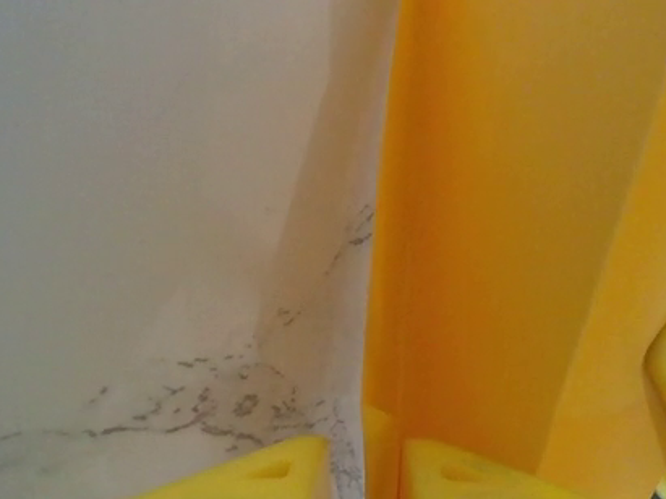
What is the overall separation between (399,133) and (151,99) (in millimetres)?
47

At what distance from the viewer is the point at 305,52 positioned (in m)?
0.10

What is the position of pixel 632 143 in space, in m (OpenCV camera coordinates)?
(0.040, -0.014, 0.083)

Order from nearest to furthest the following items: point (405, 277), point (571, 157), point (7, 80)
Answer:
1. point (7, 80)
2. point (571, 157)
3. point (405, 277)

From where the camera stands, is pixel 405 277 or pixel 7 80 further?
pixel 405 277

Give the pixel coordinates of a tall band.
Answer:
[525, 179]

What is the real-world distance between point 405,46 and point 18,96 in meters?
0.07

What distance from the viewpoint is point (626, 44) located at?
0.08 m

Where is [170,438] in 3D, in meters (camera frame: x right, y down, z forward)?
(-0.025, 0.029, 0.097)

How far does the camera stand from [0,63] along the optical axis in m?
0.07

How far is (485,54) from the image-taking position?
0.10 metres

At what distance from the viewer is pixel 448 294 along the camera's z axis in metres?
0.10

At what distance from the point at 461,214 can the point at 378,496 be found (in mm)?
47

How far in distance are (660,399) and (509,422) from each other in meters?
0.04

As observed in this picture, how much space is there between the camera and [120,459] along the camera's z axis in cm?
9.0

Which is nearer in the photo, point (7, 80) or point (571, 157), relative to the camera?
point (7, 80)

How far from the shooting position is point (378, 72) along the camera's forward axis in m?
0.12

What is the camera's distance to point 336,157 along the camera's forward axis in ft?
0.39
